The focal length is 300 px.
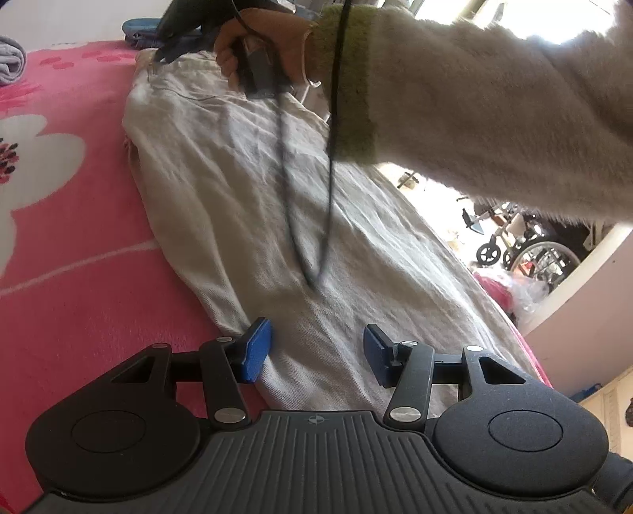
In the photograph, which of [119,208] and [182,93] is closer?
[119,208]

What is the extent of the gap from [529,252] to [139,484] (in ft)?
5.77

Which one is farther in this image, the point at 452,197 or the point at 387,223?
the point at 452,197

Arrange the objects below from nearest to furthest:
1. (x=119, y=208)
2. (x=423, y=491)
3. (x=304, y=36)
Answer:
(x=423, y=491) < (x=119, y=208) < (x=304, y=36)

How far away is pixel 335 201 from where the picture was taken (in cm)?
22.6

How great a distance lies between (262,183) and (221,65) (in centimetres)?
14.6

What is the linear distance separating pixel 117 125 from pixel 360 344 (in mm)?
268

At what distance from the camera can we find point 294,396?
0.12 metres

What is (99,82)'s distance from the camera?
9.97 inches

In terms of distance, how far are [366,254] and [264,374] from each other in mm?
111

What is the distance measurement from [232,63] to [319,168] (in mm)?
131

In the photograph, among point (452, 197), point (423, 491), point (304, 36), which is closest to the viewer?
point (423, 491)

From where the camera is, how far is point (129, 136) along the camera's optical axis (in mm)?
162

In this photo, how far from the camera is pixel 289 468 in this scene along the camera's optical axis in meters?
0.04

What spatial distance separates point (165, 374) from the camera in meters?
0.07

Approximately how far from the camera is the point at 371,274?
0.19 metres

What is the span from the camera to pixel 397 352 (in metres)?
0.11

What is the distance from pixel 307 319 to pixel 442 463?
0.352 feet

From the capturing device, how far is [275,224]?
17.8 centimetres

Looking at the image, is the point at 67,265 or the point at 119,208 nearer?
the point at 67,265

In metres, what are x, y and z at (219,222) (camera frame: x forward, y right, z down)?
(0.155, -0.053, -0.021)

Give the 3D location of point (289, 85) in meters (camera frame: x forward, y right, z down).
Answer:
(0.224, -0.024, -0.153)

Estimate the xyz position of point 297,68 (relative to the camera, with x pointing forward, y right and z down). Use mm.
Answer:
(206, -16, -159)
